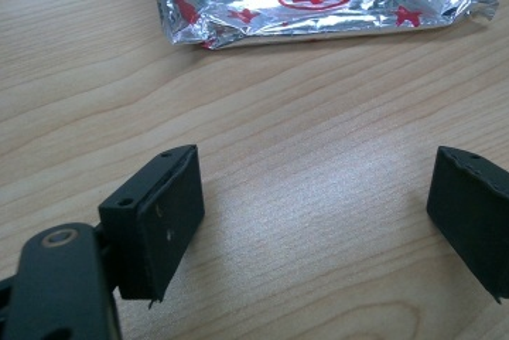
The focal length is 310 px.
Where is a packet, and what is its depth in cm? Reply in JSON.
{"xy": [316, 17], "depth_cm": 13.5}
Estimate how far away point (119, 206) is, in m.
0.06
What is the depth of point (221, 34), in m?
0.13
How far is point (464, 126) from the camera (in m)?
0.12
